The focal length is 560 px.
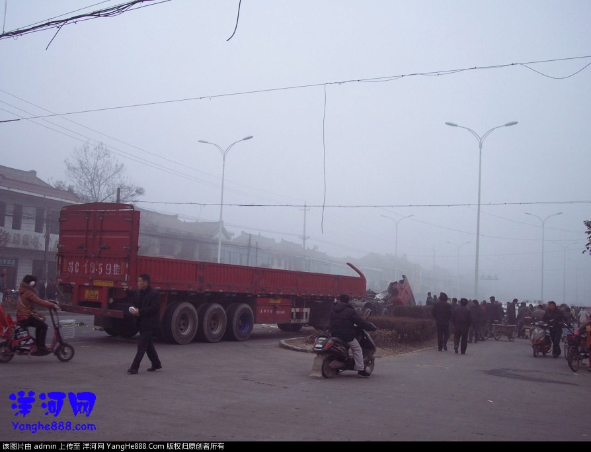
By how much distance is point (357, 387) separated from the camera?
9.69 m

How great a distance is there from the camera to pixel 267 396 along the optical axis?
8.49 m

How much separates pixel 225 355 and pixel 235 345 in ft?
7.66

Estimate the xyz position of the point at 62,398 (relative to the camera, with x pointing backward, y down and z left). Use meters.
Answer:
(-7.51, 2.29, 3.11)

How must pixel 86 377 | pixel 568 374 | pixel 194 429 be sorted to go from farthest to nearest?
pixel 568 374
pixel 86 377
pixel 194 429

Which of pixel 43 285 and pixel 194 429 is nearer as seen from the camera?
pixel 194 429

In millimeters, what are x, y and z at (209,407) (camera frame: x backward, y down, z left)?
(-7449, 2407, 1133)

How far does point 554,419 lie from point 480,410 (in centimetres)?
96

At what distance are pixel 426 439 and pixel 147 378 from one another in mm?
5125

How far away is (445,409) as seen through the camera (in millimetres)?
7973

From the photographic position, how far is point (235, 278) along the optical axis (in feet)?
55.2

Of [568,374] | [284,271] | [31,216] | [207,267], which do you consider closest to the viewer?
[568,374]

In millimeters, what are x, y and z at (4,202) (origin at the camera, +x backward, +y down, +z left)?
(-35125, -1444, 18136)

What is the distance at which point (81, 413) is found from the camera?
21.9ft

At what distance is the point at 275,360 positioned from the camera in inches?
514

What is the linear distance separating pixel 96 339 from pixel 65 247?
8.76ft

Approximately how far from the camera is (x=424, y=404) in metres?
8.32

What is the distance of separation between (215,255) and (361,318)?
47.5m

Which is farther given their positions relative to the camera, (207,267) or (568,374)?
(207,267)

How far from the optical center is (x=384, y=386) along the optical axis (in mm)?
9891

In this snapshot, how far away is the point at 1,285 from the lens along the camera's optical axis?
2338cm

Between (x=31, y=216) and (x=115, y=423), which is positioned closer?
(x=115, y=423)

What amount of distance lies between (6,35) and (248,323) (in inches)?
397
